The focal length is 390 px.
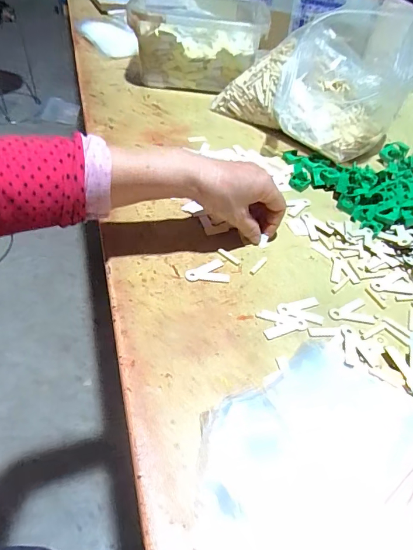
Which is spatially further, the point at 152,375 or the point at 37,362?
the point at 37,362

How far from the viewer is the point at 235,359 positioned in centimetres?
35.4

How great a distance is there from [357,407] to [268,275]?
0.16 metres

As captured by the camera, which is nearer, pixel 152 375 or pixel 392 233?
pixel 152 375

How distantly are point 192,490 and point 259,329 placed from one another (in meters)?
0.15

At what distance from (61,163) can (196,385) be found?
0.22 m

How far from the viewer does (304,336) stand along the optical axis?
377 millimetres

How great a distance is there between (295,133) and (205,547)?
1.684 ft

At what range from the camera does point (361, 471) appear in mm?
286

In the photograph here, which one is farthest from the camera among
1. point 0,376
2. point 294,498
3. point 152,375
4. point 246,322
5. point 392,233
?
point 0,376

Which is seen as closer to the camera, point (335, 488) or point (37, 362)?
point (335, 488)

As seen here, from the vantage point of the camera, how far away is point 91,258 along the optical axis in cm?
130.7

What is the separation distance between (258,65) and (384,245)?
362 millimetres

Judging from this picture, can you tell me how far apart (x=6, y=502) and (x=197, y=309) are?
790 millimetres

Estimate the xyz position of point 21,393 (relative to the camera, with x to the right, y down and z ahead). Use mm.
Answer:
(-486, 312, 1033)

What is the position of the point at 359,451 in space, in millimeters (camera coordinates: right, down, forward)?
(116, 134, 297)

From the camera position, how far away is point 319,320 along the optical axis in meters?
0.39

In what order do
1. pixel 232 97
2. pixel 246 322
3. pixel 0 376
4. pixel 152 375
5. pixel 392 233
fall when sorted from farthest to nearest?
pixel 0 376, pixel 232 97, pixel 392 233, pixel 246 322, pixel 152 375

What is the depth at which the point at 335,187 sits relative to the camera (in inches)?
21.21

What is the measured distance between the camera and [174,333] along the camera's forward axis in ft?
1.20

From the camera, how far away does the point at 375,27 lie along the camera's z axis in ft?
2.54

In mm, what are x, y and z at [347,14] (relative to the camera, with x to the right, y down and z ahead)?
(275, -510, 763)

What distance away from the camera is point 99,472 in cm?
92.1
